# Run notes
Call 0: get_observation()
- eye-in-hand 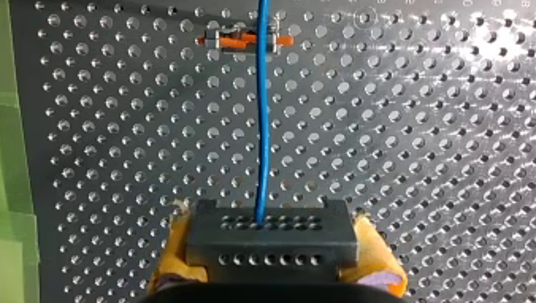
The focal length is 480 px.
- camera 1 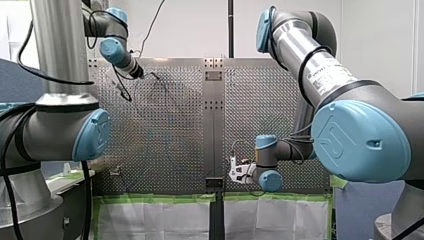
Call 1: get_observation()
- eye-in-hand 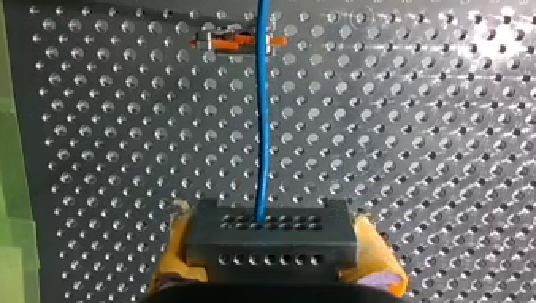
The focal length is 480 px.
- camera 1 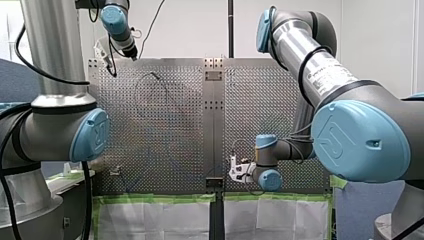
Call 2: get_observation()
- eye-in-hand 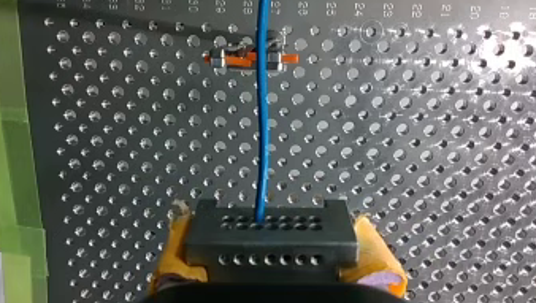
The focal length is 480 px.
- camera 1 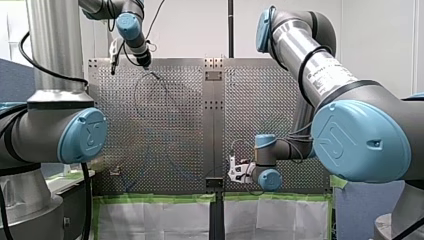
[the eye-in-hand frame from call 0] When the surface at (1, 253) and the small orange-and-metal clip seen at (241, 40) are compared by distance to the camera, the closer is the small orange-and-metal clip seen at (241, 40).
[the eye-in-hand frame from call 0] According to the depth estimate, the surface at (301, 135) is three hundred seventy-four millimetres from the camera.
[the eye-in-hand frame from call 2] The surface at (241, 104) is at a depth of three hundred sixty-eight millimetres.
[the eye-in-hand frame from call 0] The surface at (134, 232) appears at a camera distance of four hundred eight millimetres.
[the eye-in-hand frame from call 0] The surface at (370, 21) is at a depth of three hundred forty-nine millimetres.
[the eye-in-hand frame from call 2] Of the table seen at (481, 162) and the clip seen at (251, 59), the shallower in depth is the clip.
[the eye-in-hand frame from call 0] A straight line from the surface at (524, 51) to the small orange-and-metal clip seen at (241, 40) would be two hundred forty-four millimetres long.
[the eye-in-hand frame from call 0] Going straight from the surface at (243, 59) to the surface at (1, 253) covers two hundred seventy-three millimetres.
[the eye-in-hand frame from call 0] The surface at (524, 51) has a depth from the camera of three hundred forty-nine millimetres.
